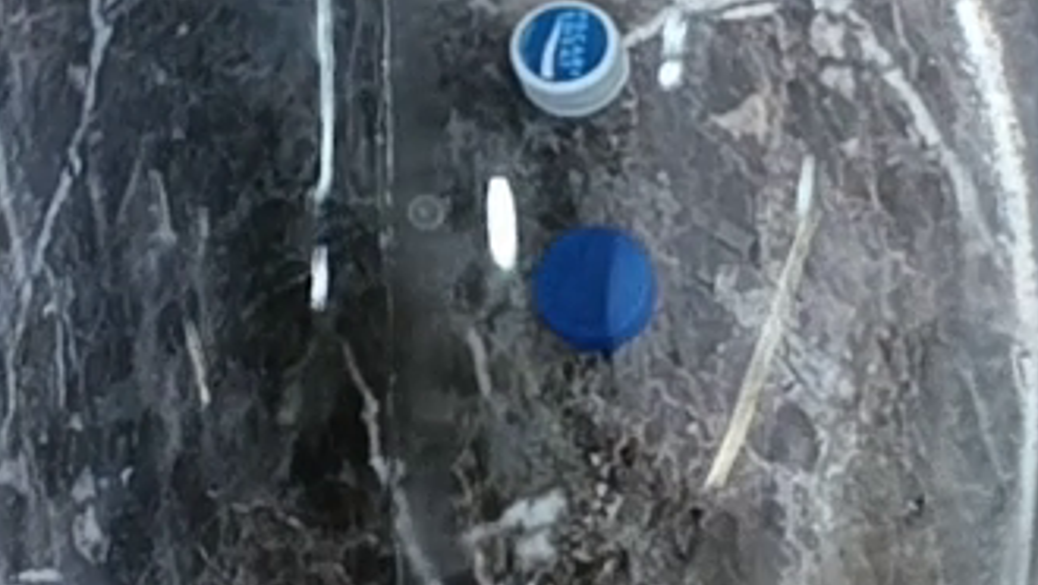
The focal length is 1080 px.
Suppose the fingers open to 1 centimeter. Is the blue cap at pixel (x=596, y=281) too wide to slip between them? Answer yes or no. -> yes
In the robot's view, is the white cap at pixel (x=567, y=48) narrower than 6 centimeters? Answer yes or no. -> yes
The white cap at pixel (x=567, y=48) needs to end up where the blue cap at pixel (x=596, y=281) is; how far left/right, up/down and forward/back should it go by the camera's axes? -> right: 0.3 centimeters, down: 6.2 centimeters, back: 2.4 centimeters
